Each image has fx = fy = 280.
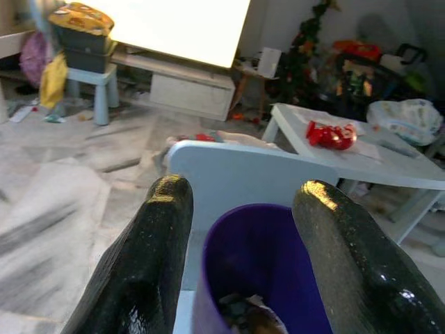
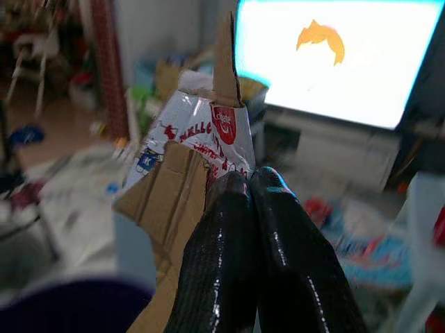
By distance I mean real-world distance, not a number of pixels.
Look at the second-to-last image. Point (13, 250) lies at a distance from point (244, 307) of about 78.2cm.
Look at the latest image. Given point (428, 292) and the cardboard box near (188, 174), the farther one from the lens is point (428, 292).
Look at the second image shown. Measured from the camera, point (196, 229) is 6.9cm away.
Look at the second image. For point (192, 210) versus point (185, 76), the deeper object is point (185, 76).
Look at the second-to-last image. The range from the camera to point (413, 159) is 123.2cm.
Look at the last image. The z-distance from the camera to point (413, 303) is 60.0cm.
